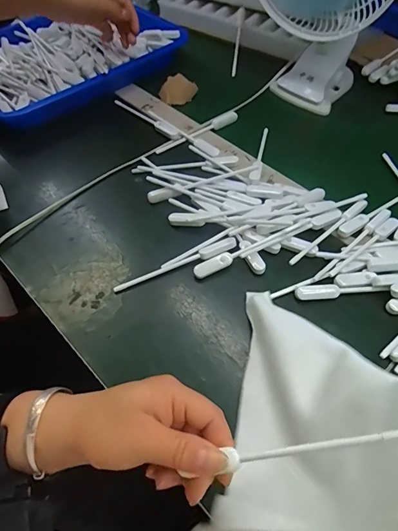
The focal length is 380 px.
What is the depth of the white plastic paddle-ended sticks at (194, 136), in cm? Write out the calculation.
Edges: (161, 131), (238, 115)
Actual size ≈ 11.4 cm
Size in the image = √((238 - 161)² + (131 - 115)²) = 79 px
Distance from the camera = focal length · actual size / size in the image = 380 · 11.4 / 79 = 54.8 cm
